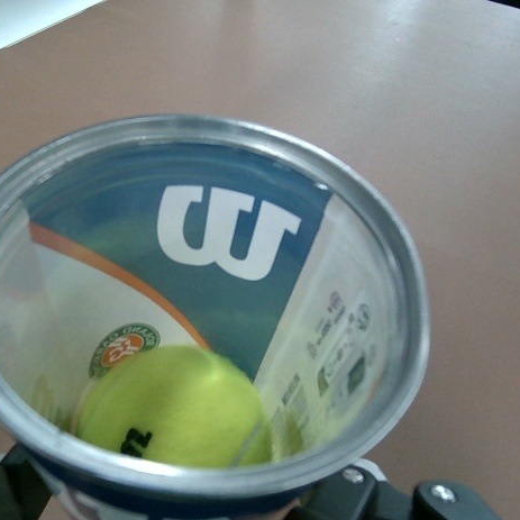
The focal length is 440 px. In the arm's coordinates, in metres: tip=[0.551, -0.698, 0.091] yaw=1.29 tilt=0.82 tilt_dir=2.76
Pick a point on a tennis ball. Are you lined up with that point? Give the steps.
Tennis ball: pixel (174, 404)
Spot straight below the gripper: (179, 438)
Gap right in the image ≈ -0.003 m
Gap up in the image ≈ 0.010 m
Image right, in the arm's axes = (cos(yaw), sin(yaw)) = (cos(1.29), sin(1.29)) = (0.277, 0.961)
Image up, in the arm's axes = (-sin(yaw), cos(yaw)) = (-0.961, 0.277)
Move = gap right × image right + gap up × image up = -0.003 × (0.277, 0.961) + 0.010 × (-0.961, 0.277) = (-0.010, 0.000) m
Target = tip + move = (0.551, -0.698) + (-0.010, 0.000) = (0.541, -0.698) m
Distance to move = √((-0.010)² + 0.000²) = 0.010 m
Lined up (within 0.02 m)? 0.010 < 0.02, so yes
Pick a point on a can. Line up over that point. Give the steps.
Can: pixel (144, 233)
Spot straight below the gripper: (179, 438)
Gap right in the image ≈ -0.018 m
Gap up in the image ≈ 0.050 m
Image right, in the arm's axes = (cos(yaw), sin(yaw)) = (cos(1.29), sin(1.29)) = (0.277, 0.961)
Image up, in the arm's axes = (-sin(yaw), cos(yaw)) = (-0.961, 0.277)
Move = gap right × image right + gap up × image up = -0.018 × (0.277, 0.961) + 0.050 × (-0.961, 0.277) = (-0.053, -0.003) m
Target = tip + move = (0.551, -0.698) + (-0.053, -0.003) = (0.498, -0.701) m
Distance to move = √((-0.053)² + (-0.003)²) = 0.053 m
Already lined up (within 0.02 m)? 0.053 ≥ 0.02, so no
